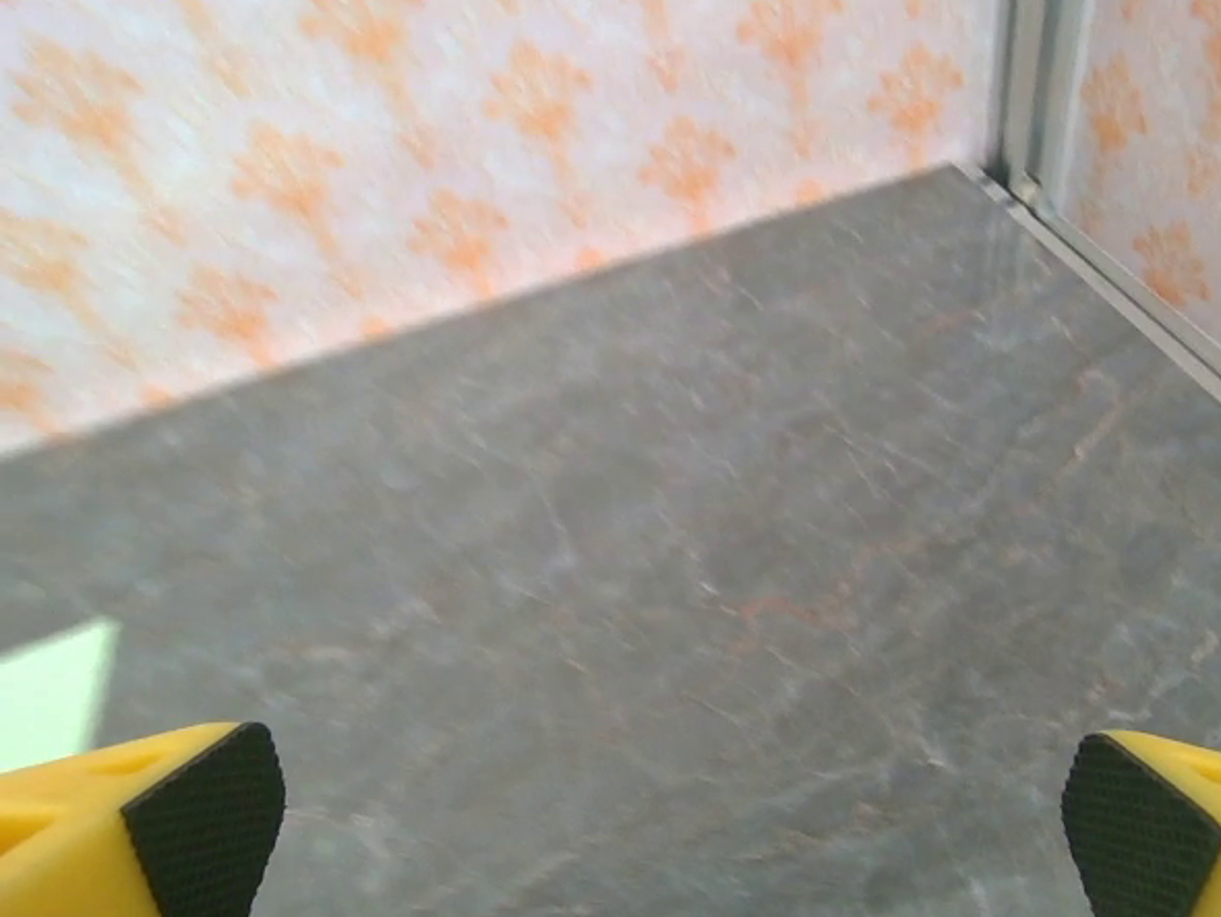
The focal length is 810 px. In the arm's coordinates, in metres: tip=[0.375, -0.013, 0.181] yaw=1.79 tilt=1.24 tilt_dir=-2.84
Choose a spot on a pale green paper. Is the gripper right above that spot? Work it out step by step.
Pale green paper: pixel (52, 677)
Going straight down, the gripper lands: below the picture
Gap right in the picture ~ -0.314 m
Gap up in the picture ~ 0.137 m
Picture right, in the arm's axes = (cos(yaw), sin(yaw)) = (cos(1.79), sin(1.79)) = (-0.217, 0.976)
Picture up, in the arm's axes = (-sin(yaw), cos(yaw)) = (-0.976, -0.217)
Move = gap right * picture right + gap up * picture up = -0.314 * (-0.217, 0.976) + 0.137 * (-0.976, -0.217) = (-0.066, -0.336) m
Target = tip + move = (0.375, -0.013) + (-0.066, -0.336) = (0.309, -0.349) m
Length of the move = sqrt((-0.066)**2 + (-0.336)**2) = 0.342 m
Lined up (within 0.02 m)? 0.342 >= 0.02, so no
